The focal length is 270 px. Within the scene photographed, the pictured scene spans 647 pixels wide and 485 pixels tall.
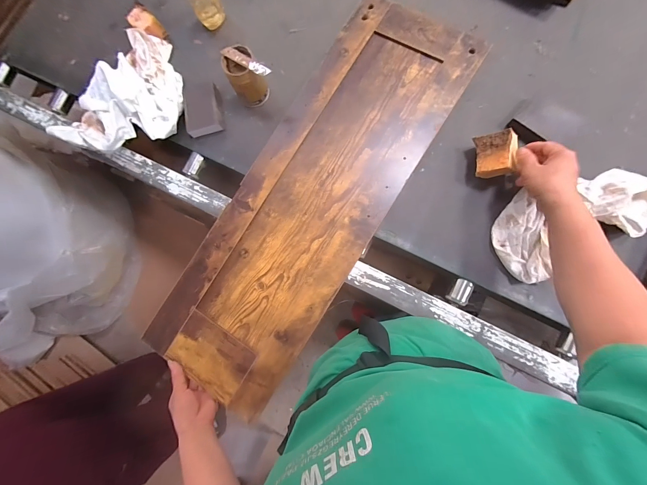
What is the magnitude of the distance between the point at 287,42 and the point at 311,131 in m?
0.21

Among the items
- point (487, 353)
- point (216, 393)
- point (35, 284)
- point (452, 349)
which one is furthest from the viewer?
point (35, 284)

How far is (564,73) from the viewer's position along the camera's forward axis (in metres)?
0.50

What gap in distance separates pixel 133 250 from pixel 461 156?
1.44 m

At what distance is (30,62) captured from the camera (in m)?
0.63

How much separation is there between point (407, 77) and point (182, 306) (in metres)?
0.62

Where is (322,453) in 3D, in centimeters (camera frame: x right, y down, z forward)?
(-0.1, 17.2, 22.3)

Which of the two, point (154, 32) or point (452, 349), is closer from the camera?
point (452, 349)

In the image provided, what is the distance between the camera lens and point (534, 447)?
168 mm

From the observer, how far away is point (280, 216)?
1.747 ft

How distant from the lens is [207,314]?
1.713ft

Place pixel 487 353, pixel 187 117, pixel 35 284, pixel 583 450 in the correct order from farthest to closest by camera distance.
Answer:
pixel 35 284 → pixel 187 117 → pixel 487 353 → pixel 583 450

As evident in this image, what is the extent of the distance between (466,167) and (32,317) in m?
1.60

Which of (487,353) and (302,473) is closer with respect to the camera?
(302,473)

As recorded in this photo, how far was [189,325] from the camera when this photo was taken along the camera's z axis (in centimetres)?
52.1

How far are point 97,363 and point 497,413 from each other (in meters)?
1.50

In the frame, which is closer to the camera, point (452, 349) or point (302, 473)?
point (302, 473)

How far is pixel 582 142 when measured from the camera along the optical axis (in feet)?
1.55

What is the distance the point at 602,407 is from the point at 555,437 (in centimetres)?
6.4

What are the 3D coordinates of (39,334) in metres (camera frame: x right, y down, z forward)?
(-1.196, 0.389, 1.152)

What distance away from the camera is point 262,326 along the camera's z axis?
51.1cm

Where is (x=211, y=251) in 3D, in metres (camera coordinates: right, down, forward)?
(-0.218, 0.018, 0.530)

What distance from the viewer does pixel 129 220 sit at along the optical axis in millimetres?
1291
